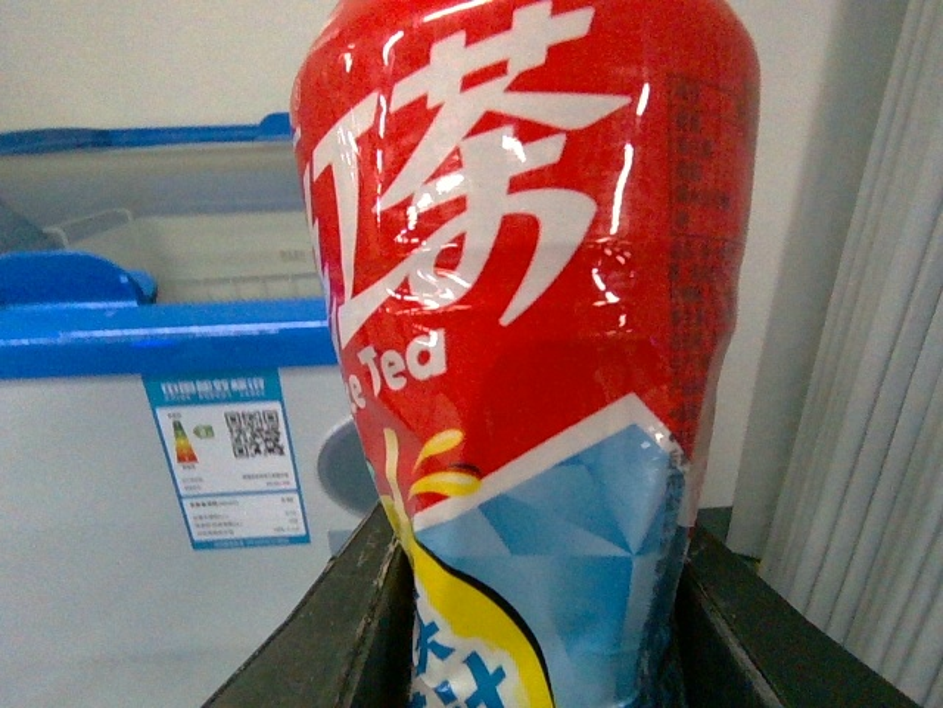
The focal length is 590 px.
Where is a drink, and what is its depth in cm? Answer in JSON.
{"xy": [525, 170], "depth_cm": 6.2}
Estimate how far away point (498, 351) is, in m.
0.063
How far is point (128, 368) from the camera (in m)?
0.256
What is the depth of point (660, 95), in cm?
6.2
